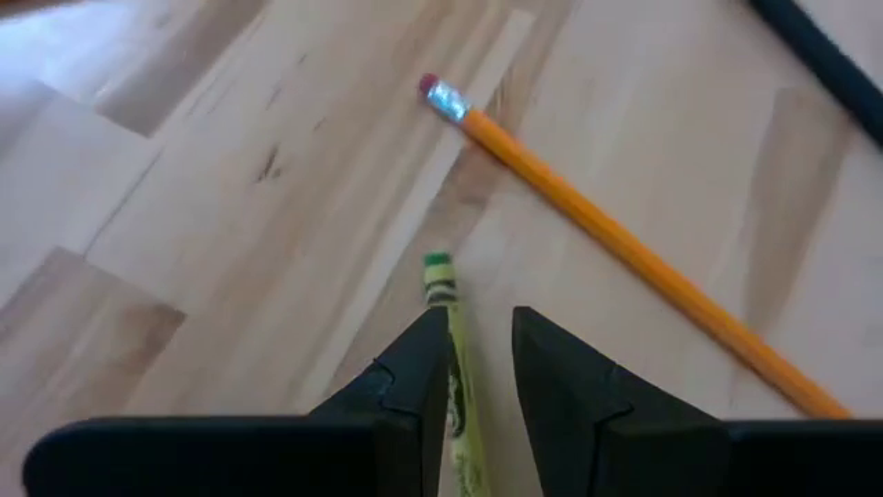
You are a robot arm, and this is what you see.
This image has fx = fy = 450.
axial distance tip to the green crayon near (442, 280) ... 3 cm
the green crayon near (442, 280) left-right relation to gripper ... left
